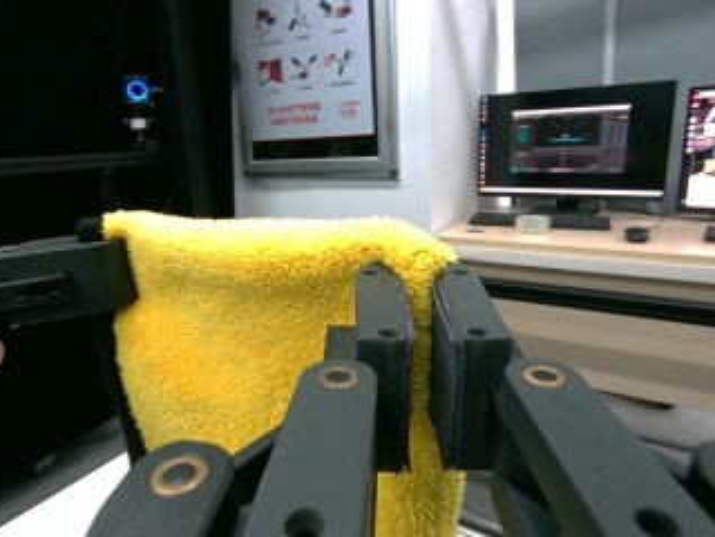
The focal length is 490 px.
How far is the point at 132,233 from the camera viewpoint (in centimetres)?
16.8

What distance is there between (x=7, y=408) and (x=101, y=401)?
30.2cm

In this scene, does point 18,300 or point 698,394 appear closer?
point 18,300

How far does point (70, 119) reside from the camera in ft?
4.519

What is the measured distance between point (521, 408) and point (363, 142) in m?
1.524

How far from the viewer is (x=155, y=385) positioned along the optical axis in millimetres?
174

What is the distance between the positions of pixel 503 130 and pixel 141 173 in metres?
1.244

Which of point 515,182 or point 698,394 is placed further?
point 515,182

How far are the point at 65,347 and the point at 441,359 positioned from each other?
1847 mm

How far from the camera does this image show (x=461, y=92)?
5.247 ft

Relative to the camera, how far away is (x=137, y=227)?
169 millimetres

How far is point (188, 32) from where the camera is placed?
146.8cm

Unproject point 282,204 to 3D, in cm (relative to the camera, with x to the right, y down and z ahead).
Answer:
(-27.0, -23.1, 177.2)

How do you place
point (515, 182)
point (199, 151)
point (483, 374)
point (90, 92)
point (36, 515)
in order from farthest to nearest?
1. point (515, 182)
2. point (199, 151)
3. point (90, 92)
4. point (36, 515)
5. point (483, 374)

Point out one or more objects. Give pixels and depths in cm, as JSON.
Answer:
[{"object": "towel", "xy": [255, 314], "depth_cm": 15.7}]

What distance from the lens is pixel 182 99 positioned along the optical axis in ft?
4.891

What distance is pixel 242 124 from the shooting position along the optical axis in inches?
69.47

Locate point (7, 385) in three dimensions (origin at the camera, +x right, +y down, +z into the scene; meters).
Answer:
(-1.068, 0.359, 1.496)
